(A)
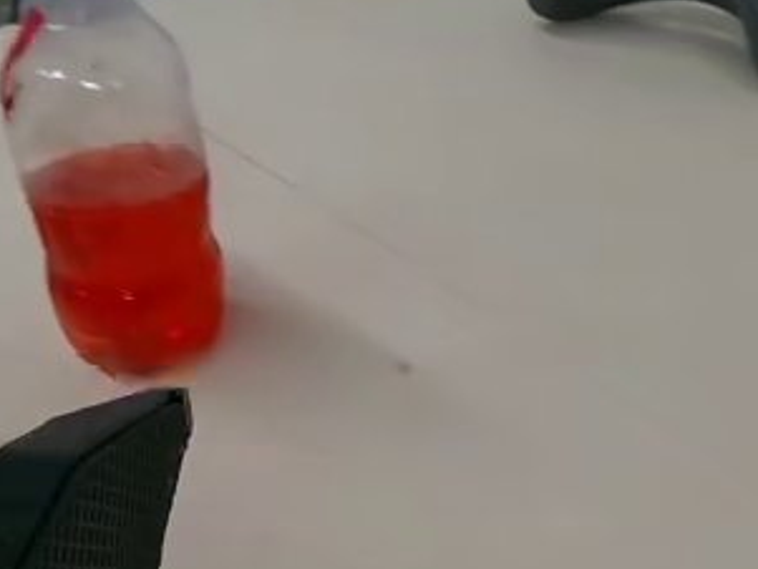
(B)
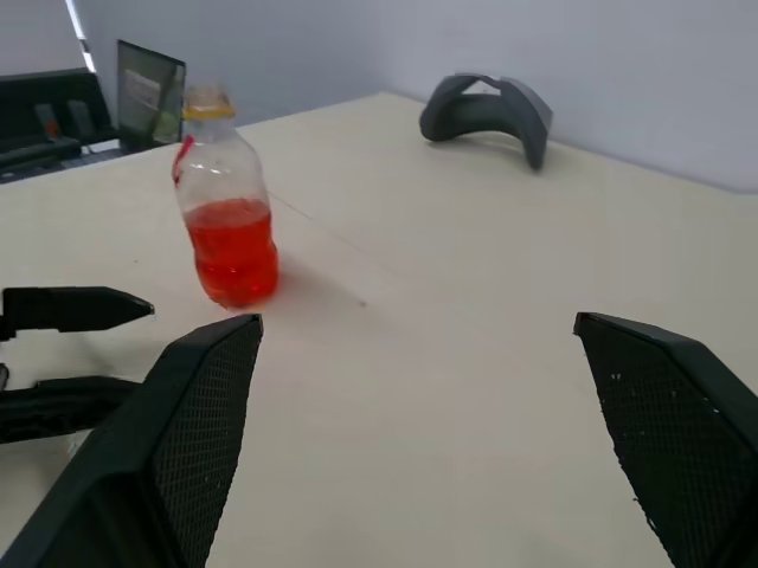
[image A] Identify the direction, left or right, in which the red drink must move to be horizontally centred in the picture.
right
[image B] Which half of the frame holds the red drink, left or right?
left
